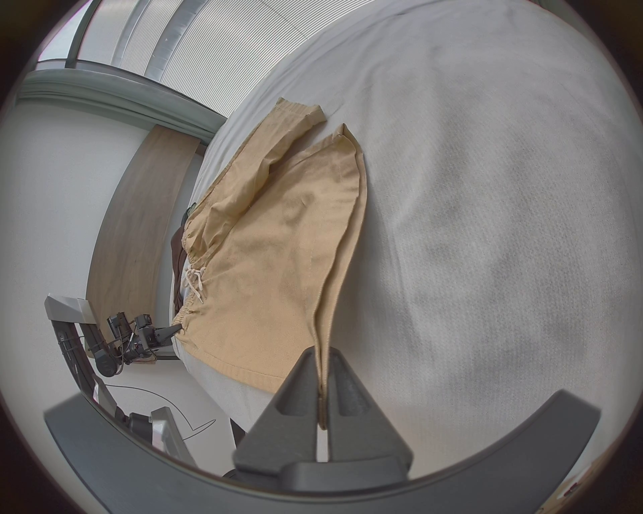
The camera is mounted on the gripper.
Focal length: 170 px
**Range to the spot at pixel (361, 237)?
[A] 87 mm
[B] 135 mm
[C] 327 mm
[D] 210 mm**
B

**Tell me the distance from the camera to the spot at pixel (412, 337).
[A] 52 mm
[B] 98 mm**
B

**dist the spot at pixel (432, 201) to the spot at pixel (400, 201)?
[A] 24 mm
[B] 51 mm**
A

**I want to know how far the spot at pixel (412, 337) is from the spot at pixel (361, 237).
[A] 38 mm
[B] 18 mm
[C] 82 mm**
C

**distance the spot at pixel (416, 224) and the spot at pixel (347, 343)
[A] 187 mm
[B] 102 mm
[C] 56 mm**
B

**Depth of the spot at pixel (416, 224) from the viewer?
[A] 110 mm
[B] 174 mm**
A

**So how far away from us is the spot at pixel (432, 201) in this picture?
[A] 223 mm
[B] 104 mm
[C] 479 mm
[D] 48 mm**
B

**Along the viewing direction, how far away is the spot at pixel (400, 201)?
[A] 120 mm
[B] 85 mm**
A

